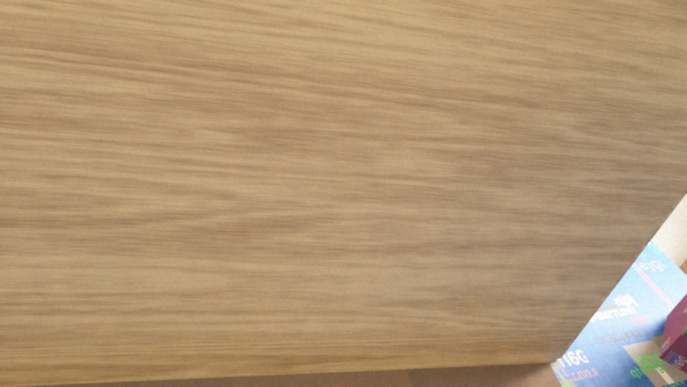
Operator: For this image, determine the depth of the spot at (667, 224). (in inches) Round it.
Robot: The z-distance from the camera to the spot at (667, 224) is 100 in.
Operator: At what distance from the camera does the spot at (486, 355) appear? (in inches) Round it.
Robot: The scene depth at the spot at (486, 355) is 18 in.
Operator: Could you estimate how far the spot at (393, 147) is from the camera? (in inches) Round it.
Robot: The spot at (393, 147) is at a depth of 12 in.
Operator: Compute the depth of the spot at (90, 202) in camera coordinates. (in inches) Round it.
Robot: In this image, the depth of the spot at (90, 202) is roughly 11 in.
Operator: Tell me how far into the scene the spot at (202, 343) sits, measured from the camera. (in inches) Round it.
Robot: The distance between the lens and the spot at (202, 343) is 15 in.
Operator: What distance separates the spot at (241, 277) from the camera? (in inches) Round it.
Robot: Looking through the camera, the spot at (241, 277) is about 14 in away.
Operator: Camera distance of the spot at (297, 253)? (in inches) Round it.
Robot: The z-distance from the camera to the spot at (297, 253) is 13 in.
